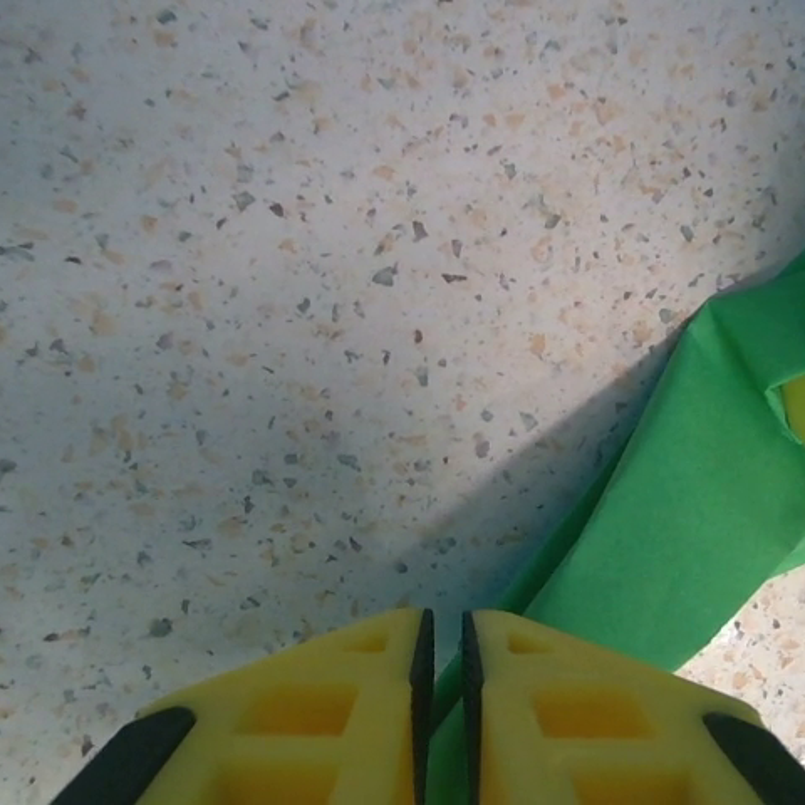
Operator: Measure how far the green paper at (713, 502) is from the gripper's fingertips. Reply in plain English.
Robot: My estimate: 0.056 m.
